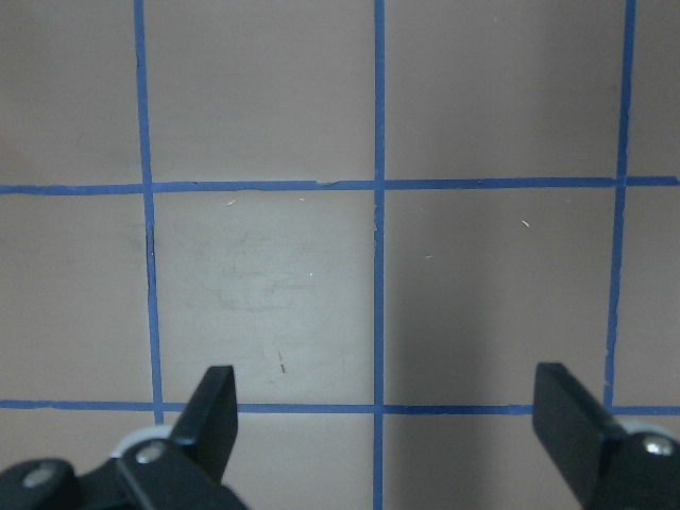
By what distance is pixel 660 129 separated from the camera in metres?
0.491

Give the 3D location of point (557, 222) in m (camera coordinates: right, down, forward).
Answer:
(0.214, -0.032, 0.495)

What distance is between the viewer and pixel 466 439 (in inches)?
20.04

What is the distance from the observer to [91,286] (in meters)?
0.515

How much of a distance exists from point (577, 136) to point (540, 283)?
0.494ft

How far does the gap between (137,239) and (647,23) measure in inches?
21.99

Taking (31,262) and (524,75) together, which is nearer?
(524,75)

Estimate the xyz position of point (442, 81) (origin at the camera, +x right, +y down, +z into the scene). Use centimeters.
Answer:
(9.7, -17.1, 48.6)

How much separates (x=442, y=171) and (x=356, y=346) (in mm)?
199

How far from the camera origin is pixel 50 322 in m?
0.519

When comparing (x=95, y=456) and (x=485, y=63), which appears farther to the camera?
(x=95, y=456)

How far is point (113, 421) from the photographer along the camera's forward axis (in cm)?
52.3

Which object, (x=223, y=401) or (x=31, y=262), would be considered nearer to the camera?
(x=223, y=401)

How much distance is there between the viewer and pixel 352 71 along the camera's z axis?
48.8 centimetres

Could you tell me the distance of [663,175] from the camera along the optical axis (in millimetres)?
491

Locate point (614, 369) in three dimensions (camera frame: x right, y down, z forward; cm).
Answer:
(27.6, 11.8, 50.1)

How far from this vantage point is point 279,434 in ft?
1.694

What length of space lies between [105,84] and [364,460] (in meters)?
0.470

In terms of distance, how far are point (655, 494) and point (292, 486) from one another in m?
0.488

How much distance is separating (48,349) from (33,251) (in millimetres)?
105

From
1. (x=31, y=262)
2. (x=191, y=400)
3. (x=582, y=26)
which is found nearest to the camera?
(x=191, y=400)

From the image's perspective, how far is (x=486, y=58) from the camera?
483mm

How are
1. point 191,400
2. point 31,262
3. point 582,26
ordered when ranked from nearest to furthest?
point 191,400, point 582,26, point 31,262
